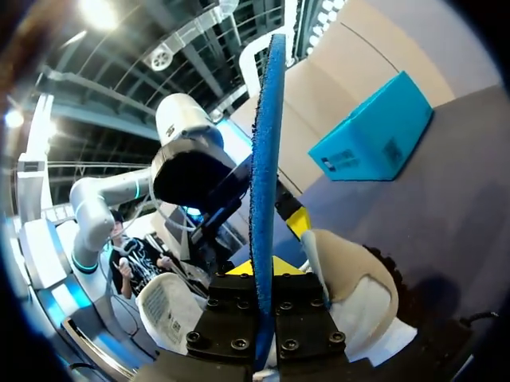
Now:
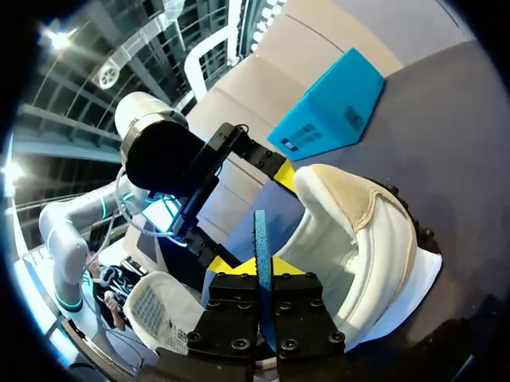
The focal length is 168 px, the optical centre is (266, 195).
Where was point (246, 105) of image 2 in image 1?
[296, 110]
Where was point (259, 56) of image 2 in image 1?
[312, 62]
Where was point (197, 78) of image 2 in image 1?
[251, 74]
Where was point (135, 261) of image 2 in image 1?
[159, 237]
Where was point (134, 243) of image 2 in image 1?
[162, 222]
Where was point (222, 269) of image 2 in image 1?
hidden
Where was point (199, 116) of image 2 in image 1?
[249, 112]
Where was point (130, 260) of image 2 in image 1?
[154, 236]
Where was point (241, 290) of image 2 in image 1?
on the gripper
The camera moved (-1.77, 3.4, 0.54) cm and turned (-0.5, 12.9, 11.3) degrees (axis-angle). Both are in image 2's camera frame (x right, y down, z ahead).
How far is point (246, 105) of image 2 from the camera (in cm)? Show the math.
Same point in image 1: (296, 110)
Lens distortion: too large to triangulate
Depth ~ 183.3 cm
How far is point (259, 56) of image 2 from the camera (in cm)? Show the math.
Same point in image 1: (312, 62)
Lens distortion: too large to triangulate
Depth ~ 174.5 cm
